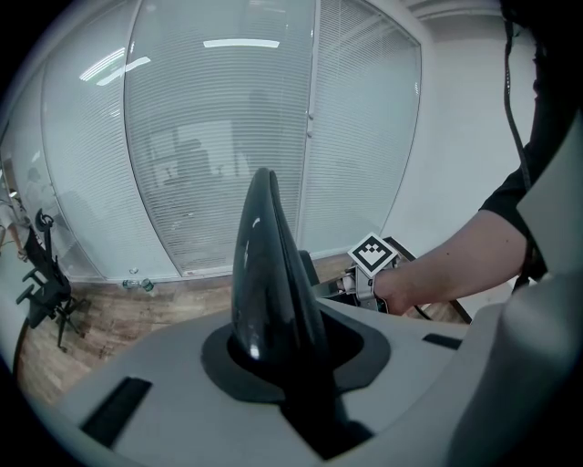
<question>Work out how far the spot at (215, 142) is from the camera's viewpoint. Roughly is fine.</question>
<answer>I'd estimate 65 cm.</answer>
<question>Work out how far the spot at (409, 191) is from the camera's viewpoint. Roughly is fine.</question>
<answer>I'd estimate 124 cm.</answer>
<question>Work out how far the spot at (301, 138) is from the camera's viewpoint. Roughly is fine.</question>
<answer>I'd estimate 78 cm.</answer>
